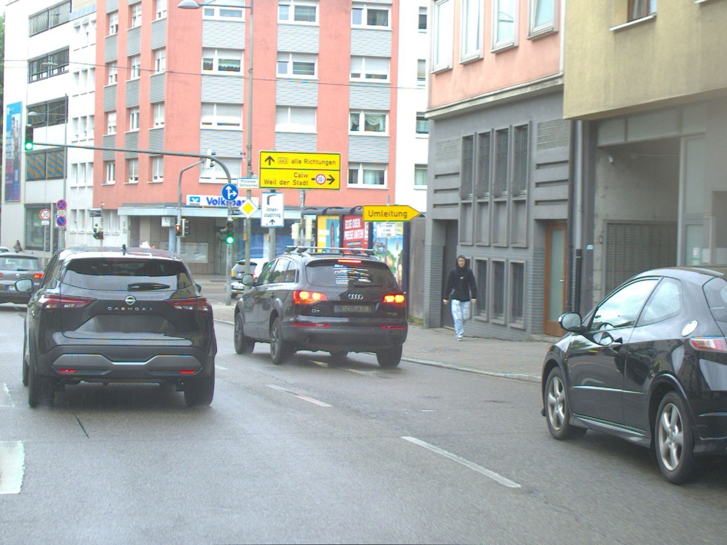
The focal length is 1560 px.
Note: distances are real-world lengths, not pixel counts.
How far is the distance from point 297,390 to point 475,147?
17927 millimetres

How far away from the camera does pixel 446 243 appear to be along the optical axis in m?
37.9

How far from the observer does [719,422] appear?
9.49 meters

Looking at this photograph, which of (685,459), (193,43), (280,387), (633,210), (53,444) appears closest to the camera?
(685,459)

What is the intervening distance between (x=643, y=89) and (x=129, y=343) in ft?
41.5

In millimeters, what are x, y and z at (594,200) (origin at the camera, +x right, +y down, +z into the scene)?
(4108, -1279, 27754)

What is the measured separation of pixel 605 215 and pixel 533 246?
134 inches

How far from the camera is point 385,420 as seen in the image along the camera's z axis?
15133 millimetres

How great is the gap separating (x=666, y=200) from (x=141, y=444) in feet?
56.8

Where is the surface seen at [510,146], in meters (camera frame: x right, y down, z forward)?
(3.08, -2.64, 32.83)

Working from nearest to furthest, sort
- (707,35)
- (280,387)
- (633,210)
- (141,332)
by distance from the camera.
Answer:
(141,332), (280,387), (707,35), (633,210)

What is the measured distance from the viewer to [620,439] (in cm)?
1157

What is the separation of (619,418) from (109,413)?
17.3ft

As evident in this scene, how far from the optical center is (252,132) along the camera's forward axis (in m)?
79.7

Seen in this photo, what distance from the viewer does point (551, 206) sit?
3030 centimetres

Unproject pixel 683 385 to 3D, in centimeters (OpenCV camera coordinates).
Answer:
(210, 74, 1024)

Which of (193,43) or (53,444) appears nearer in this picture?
(53,444)

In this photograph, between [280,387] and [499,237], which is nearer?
[280,387]

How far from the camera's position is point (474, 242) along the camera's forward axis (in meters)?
35.3

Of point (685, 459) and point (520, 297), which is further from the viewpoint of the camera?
point (520, 297)

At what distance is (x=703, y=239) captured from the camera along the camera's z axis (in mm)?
24099

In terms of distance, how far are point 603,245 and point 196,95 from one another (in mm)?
53387

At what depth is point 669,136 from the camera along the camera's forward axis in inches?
996
